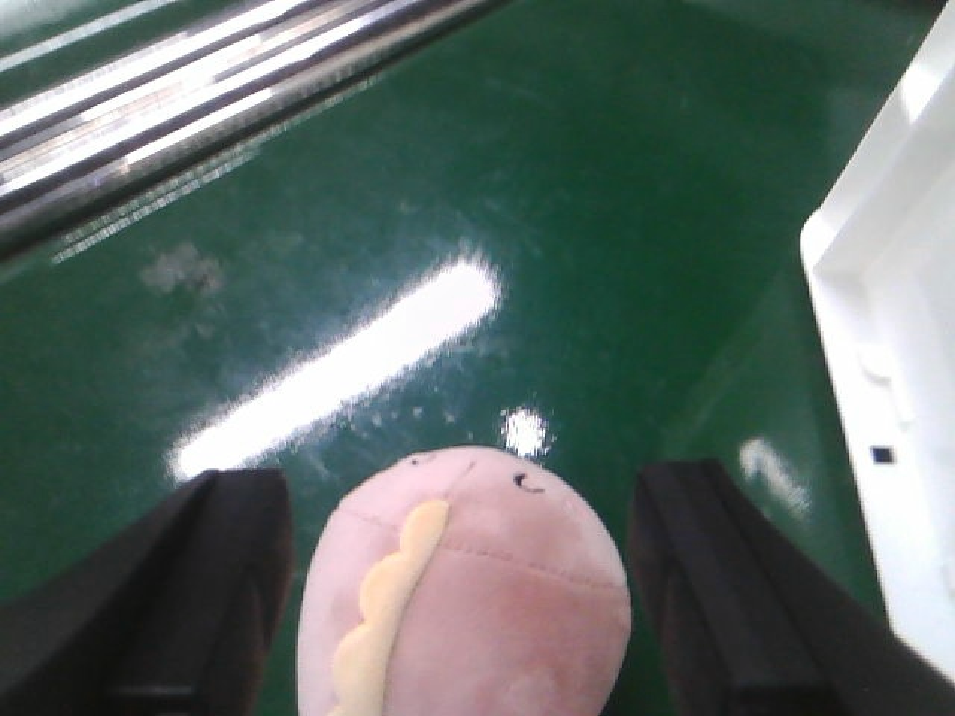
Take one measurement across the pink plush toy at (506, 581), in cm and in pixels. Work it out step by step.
Real size: about 7.7 cm
Edges: (308, 581), (624, 581)
Size in the image = 624 - 308 = 316 px
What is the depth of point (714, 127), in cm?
33.3
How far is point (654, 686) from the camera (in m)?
0.221
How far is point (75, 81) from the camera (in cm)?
35.7
